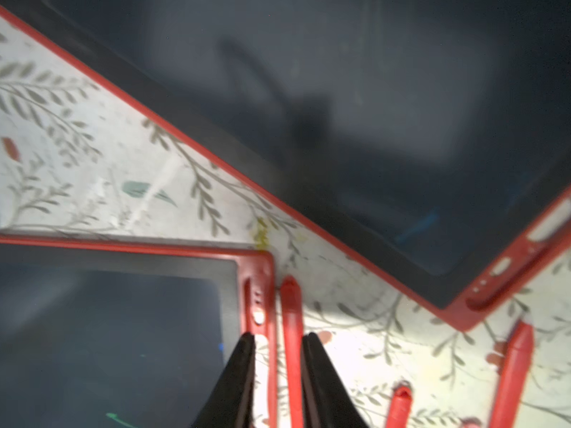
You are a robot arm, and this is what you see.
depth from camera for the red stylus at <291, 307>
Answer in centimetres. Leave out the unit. 10.6
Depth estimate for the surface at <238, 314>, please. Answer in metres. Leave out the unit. 0.108
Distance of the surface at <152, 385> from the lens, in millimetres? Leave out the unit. 127
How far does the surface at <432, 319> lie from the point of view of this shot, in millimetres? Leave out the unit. 103
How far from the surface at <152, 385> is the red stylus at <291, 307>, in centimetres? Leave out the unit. 8.8
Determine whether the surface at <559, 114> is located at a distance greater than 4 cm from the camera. yes
